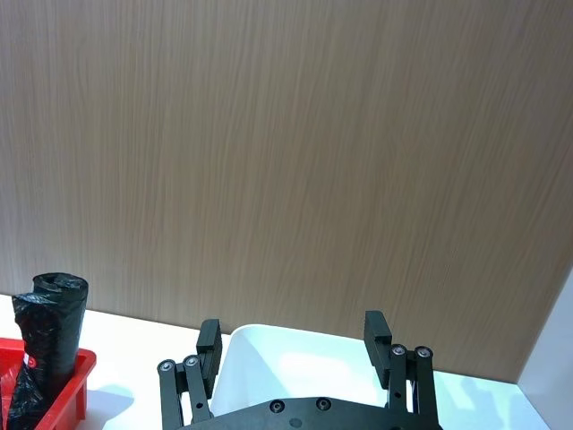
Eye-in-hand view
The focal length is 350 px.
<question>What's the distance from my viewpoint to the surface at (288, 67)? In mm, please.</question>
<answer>about 411 millimeters</answer>
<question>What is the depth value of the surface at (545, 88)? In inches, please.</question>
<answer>about 15.5 inches</answer>
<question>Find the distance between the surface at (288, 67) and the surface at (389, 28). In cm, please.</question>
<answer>about 11.9 centimeters</answer>
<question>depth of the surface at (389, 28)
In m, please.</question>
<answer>about 0.389 meters</answer>
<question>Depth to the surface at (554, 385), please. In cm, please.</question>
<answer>about 45.6 centimeters</answer>
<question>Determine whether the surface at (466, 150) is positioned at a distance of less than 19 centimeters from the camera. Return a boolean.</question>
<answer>false</answer>
